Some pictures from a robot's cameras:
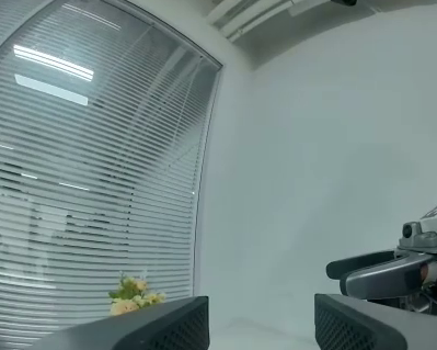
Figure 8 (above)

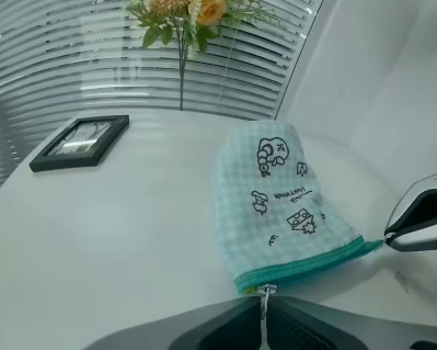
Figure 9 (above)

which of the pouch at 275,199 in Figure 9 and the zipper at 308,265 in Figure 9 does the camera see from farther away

The pouch

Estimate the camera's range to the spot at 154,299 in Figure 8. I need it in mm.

455 millimetres

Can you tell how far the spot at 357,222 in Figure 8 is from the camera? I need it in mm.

447 millimetres

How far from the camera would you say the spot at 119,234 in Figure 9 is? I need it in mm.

144 millimetres

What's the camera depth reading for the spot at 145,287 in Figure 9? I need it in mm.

107 millimetres

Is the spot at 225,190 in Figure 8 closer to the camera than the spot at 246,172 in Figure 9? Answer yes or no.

No

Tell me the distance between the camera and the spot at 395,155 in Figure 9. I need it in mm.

308 millimetres

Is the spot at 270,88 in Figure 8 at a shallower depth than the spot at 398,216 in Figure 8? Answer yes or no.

No

